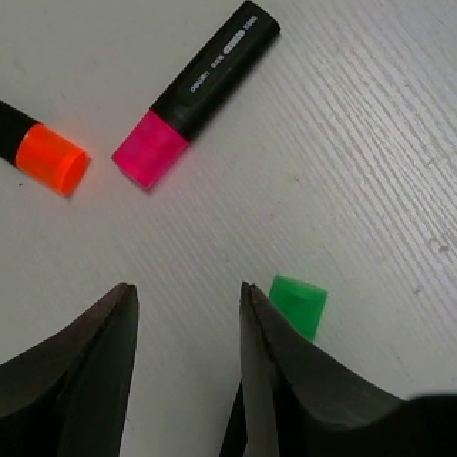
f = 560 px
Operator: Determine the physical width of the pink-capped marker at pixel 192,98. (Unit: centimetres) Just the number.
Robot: 2.6
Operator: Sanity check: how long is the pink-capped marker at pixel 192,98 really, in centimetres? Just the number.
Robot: 10.5
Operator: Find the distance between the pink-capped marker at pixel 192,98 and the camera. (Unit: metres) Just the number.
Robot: 0.276
